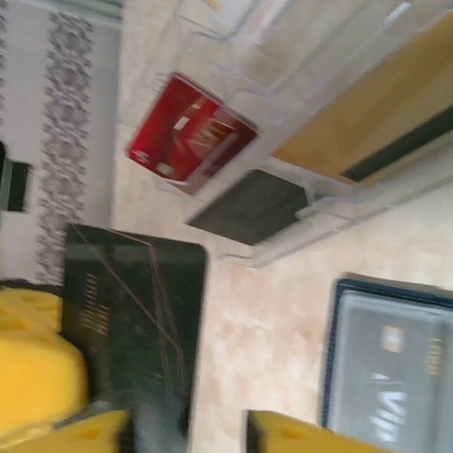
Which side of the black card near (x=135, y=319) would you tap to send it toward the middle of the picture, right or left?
Left.
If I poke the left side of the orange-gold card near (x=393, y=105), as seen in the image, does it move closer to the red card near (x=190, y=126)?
No.
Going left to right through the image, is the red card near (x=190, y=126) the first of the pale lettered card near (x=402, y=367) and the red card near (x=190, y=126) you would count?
Yes.
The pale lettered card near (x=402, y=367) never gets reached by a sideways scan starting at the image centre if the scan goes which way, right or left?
Left.
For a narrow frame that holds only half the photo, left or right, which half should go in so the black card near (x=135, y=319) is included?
Left.
